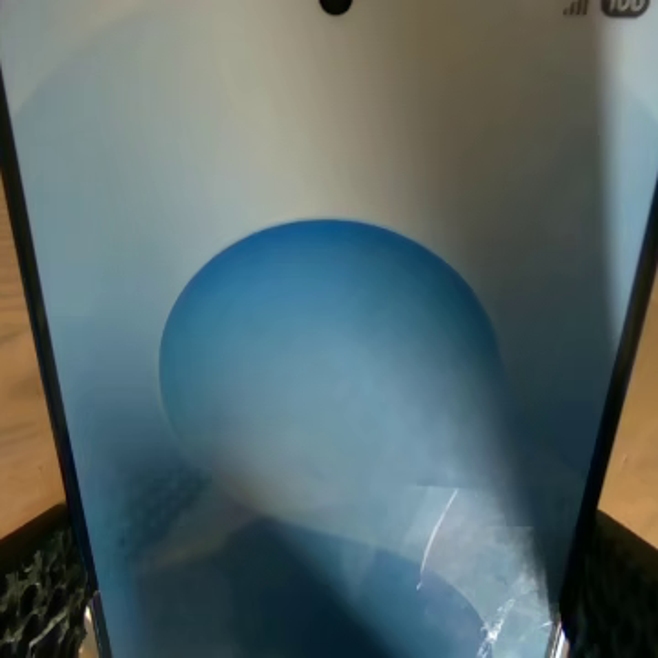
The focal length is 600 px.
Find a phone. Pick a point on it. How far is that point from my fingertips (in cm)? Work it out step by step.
Where the fingertips would meet: pixel (328, 539), depth ~ 9.5 cm
Phone: pixel (339, 189), depth ~ 7.0 cm
Ahead = object depth - fingertip depth = 7.0 - 9.5 = -2.5 cm
Right of the fingertips ~ 0.2 cm
Down from the fingertips ~ -5.0 cm
Straight-line distance = sqrt(ahead**2 + right**2 + down**2) = sqrt((-2.5)**2 + 0.2**2 + (-5.0)**2) = 5.6 cm
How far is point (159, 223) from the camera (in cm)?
7.2
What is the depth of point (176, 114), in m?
0.07
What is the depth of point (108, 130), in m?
0.07
